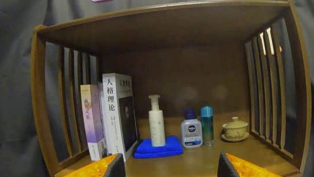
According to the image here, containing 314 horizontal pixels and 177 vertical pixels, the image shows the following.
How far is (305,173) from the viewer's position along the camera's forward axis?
75.5 centimetres

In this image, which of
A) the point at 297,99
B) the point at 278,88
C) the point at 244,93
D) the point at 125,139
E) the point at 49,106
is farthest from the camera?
the point at 49,106

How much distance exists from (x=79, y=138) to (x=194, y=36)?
46.7 centimetres

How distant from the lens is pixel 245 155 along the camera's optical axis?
421 millimetres

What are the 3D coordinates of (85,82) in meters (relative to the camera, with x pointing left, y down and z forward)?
(0.235, -0.021, 0.600)

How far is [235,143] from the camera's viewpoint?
52.3 centimetres

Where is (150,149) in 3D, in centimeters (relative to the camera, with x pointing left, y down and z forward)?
(2.0, 19.3, 50.3)

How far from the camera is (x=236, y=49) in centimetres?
61.9

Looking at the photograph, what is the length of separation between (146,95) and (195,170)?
0.355 m

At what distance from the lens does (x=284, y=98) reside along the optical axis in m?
0.366

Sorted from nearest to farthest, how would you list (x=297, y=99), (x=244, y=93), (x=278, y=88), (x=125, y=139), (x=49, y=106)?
(x=297, y=99)
(x=278, y=88)
(x=125, y=139)
(x=244, y=93)
(x=49, y=106)

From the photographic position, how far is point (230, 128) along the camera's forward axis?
1.722ft

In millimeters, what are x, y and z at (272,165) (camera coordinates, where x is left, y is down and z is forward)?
(-245, 197, 329)

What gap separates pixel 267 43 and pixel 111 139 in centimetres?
49.7

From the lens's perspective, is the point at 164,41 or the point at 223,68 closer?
the point at 164,41

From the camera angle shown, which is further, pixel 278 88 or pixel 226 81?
pixel 226 81

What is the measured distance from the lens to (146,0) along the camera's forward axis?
1176 millimetres

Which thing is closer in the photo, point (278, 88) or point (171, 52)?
point (278, 88)

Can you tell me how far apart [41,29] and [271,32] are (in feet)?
1.785

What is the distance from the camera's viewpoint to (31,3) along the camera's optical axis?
3.008 feet

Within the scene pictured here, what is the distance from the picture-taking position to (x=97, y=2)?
1211 millimetres

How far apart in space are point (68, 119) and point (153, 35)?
0.340 m

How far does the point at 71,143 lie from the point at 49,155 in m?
0.097
